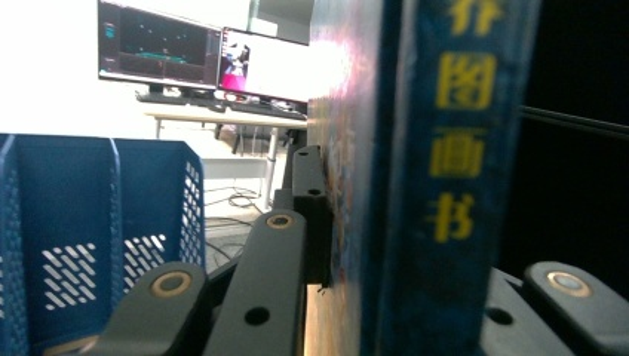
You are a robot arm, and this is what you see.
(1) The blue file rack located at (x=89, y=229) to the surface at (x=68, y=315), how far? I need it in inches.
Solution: 4.9
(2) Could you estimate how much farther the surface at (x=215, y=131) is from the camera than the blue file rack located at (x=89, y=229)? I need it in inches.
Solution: 140.5
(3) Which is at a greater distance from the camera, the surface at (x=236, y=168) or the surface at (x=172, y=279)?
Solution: surface at (x=236, y=168)
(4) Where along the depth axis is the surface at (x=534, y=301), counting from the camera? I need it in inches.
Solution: 2.4
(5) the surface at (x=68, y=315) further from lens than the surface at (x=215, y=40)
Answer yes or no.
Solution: no
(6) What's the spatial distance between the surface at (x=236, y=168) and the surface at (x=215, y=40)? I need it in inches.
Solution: 30.6
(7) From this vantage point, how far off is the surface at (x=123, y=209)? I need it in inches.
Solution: 15.8
